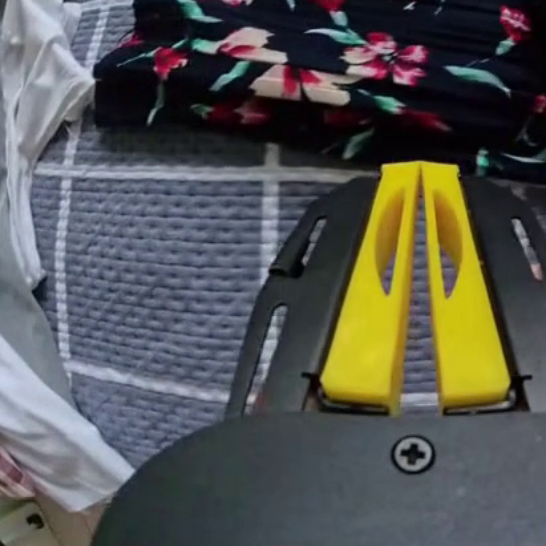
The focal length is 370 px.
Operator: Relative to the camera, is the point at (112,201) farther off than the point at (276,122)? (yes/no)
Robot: yes
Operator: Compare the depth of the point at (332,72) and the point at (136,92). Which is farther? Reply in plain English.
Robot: The point at (136,92) is more distant.
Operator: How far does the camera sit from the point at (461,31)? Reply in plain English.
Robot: Its depth is about 21.2 centimetres.
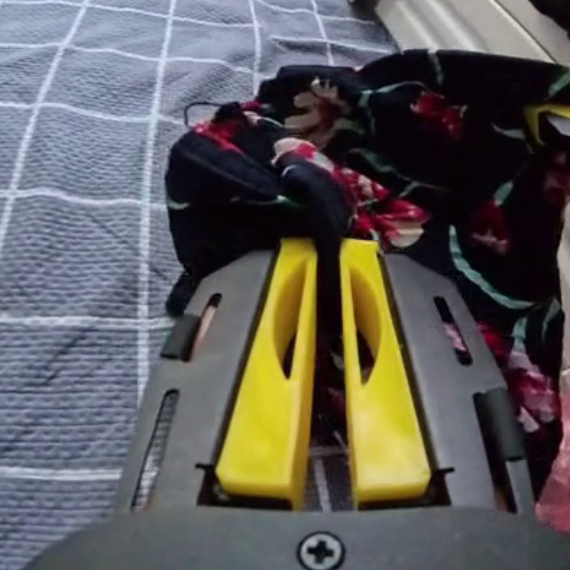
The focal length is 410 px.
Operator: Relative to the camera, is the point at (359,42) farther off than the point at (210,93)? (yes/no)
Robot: yes
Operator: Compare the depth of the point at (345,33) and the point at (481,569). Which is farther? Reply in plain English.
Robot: The point at (345,33) is more distant.
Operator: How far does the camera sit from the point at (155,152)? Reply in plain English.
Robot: Its depth is about 55.1 centimetres.
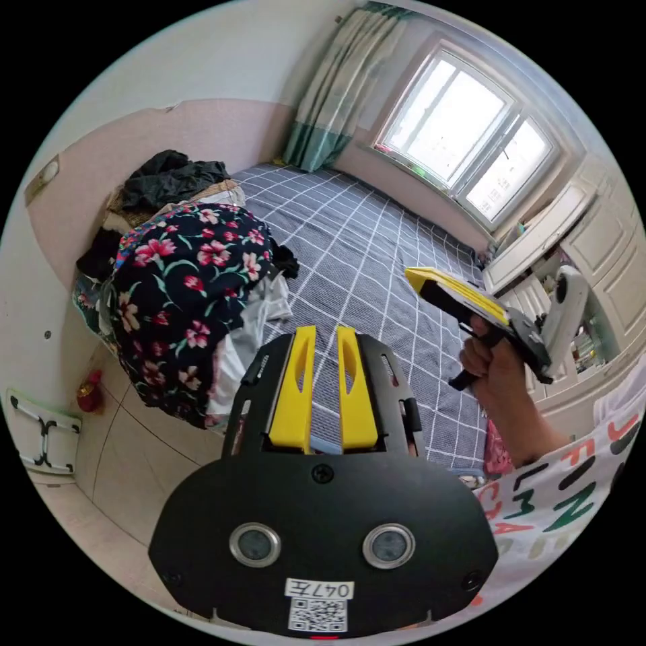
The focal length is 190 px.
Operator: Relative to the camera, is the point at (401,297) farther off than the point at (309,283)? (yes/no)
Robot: yes
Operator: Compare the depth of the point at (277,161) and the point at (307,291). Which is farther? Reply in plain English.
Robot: The point at (277,161) is more distant.
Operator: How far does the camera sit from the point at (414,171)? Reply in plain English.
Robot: Its depth is about 125.5 centimetres.
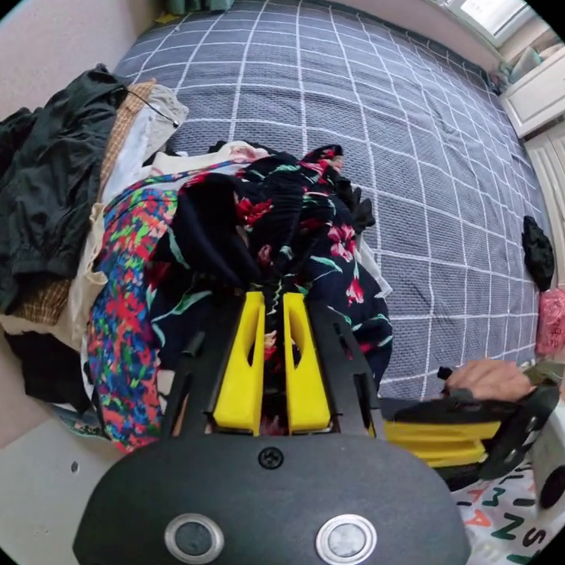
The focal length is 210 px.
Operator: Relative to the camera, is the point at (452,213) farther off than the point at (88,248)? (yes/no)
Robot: yes
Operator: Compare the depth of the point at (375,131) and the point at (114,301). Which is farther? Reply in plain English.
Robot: The point at (375,131) is more distant.
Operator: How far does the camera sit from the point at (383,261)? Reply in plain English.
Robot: Its depth is about 48.5 centimetres.
